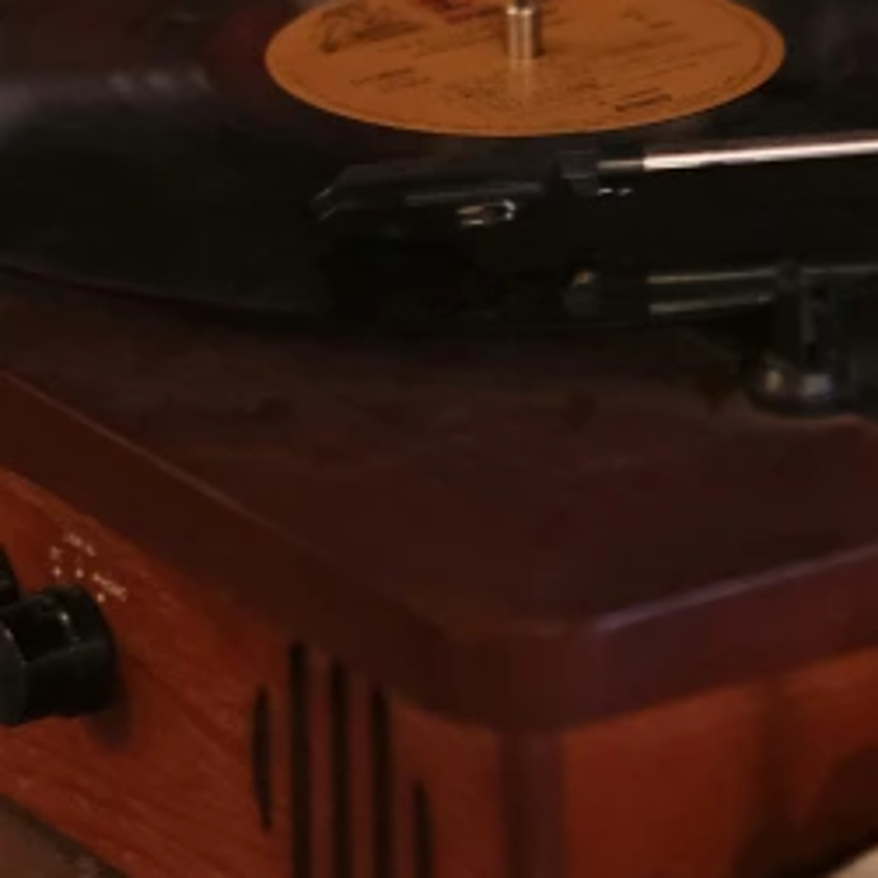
What distance is pixel x=110, y=106 from the camera at? Give it in inches. A rough figure will do.
Answer:
42 in.
Along the viewing direction, how far away is pixel x=152, y=855? Give it in inches. A rough figure will do.
Answer:
39 in.
What distance is the yellow record label at x=526, y=54 from the camera at? Give it in inches. A rough figure will do.
Answer:
43 in.
How far off is pixel x=522, y=421 from whoever took this picture? Give it in inches. A rough figure will do.
Answer:
37 in.
What's the z-distance of pixel x=176, y=260 from the camera? Give it in inches. A rough figure will do.
Answer:
39 in.
Please determine how far apart pixel x=522, y=421 and the yellow record label at x=526, y=54 are. Give it in inches. A rough figure will do.
Answer:
6 in.
